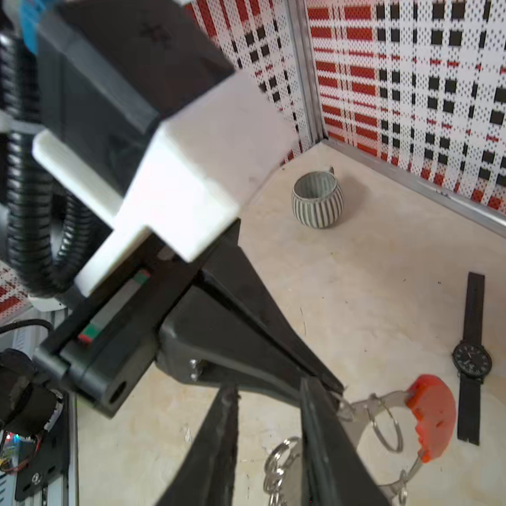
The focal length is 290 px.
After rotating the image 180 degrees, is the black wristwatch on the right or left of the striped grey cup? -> left
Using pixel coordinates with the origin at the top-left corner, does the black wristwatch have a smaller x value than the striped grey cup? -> no
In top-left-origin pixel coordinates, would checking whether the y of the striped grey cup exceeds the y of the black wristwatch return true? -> no
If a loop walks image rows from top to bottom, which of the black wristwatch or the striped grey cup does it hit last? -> the black wristwatch
